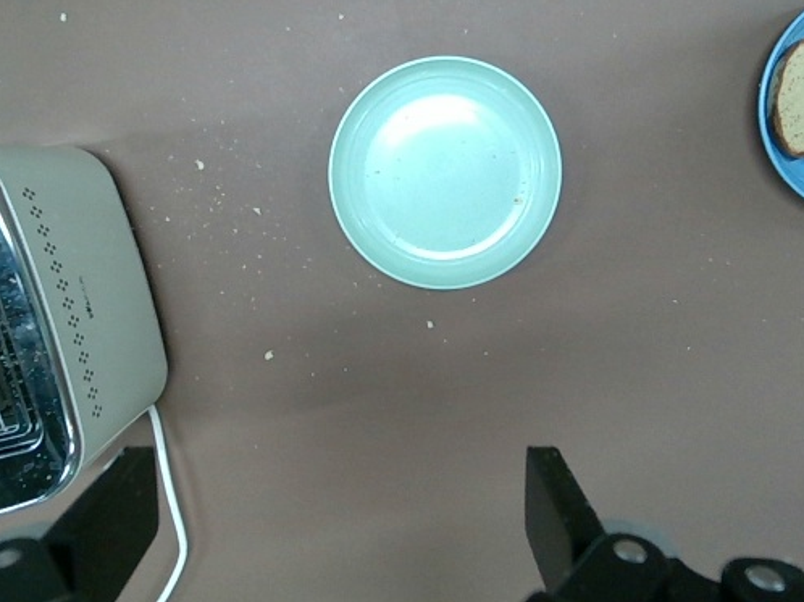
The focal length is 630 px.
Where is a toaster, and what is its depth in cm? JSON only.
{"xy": [10, 244], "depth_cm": 39.2}
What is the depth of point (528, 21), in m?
0.544
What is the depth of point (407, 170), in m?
0.553
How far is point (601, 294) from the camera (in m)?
0.567
